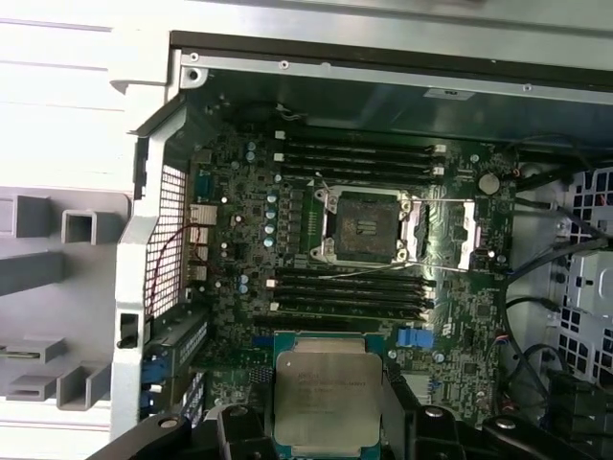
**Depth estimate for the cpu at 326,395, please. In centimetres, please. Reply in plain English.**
The distance between the lens and the cpu at 326,395 is 15.1 centimetres.

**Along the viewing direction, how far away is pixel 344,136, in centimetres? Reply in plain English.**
The range from the camera to pixel 344,136 is 35.9 centimetres.

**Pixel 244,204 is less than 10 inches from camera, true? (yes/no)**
No

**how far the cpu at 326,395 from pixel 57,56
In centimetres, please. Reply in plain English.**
The Euclidean distance from the cpu at 326,395 to pixel 57,56 measures 41.3 centimetres.

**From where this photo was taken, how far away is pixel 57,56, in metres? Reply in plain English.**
The z-distance from the camera to pixel 57,56 is 0.372 metres.

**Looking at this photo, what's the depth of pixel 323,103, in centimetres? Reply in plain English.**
From the lens, pixel 323,103 is about 27.7 centimetres away.

